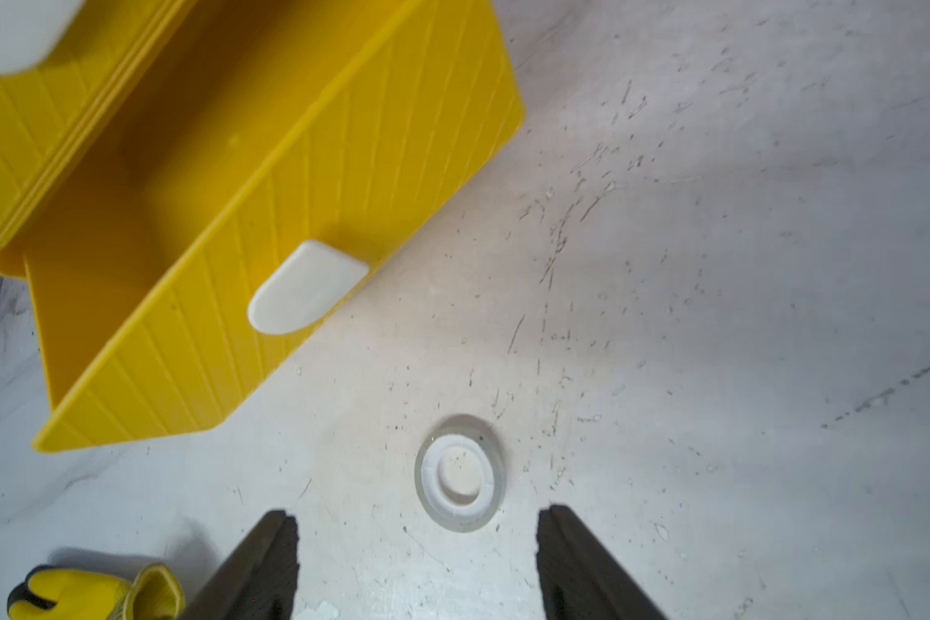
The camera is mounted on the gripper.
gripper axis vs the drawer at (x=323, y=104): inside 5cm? No.
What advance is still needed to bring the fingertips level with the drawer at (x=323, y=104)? Around 4.4cm forward.
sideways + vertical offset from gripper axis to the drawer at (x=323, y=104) You'd move 2.2cm left and 8.1cm up.
